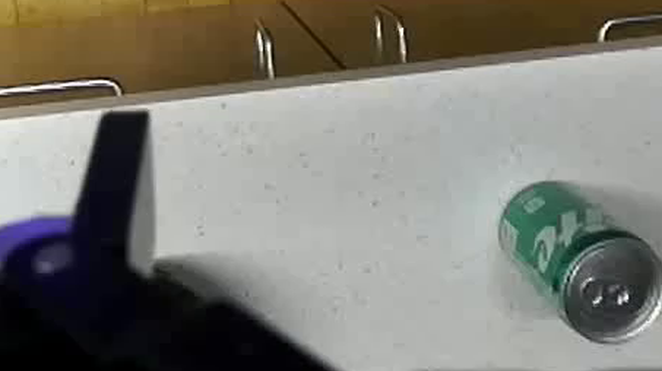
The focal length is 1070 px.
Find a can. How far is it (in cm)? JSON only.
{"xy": [567, 259], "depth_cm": 53.6}
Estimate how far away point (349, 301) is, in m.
0.63
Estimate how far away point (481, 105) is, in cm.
62.3
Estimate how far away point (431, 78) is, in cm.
62.0
